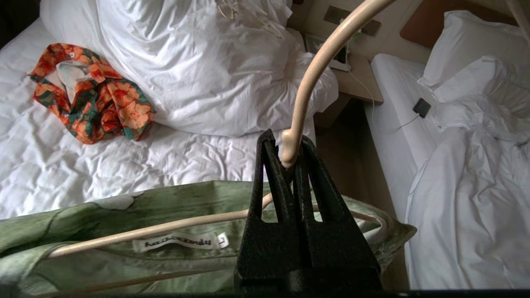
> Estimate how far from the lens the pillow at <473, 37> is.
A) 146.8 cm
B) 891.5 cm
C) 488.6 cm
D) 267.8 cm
A
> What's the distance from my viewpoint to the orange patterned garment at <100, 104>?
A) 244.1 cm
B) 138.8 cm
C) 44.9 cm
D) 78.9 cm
D
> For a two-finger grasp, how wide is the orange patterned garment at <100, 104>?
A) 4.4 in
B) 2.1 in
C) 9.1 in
C
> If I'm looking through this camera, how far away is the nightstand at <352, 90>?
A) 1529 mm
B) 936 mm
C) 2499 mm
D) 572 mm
A
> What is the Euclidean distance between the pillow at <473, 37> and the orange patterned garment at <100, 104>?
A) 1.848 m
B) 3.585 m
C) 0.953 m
A
